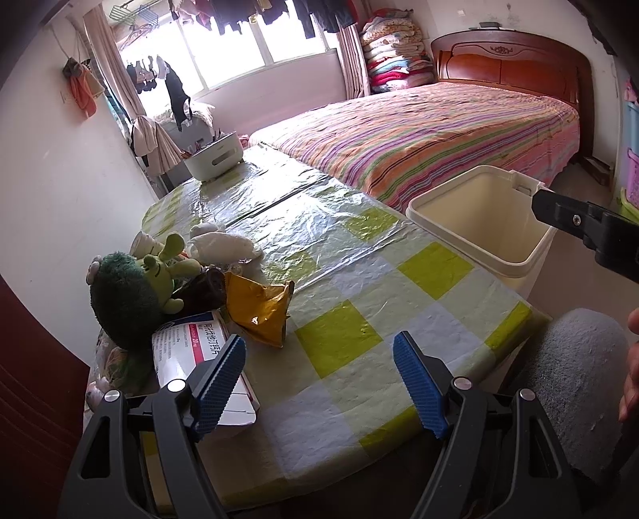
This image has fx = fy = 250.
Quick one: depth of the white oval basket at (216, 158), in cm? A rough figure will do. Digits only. 70
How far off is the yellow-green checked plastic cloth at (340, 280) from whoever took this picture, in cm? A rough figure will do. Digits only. 24
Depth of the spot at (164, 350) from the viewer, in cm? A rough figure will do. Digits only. 15
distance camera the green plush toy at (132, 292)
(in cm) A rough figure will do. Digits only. 17
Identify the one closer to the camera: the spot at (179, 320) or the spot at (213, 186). spot at (179, 320)
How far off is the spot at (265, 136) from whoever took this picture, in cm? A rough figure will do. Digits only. 114
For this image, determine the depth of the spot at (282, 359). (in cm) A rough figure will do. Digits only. 19
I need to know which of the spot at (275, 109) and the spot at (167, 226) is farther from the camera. spot at (275, 109)
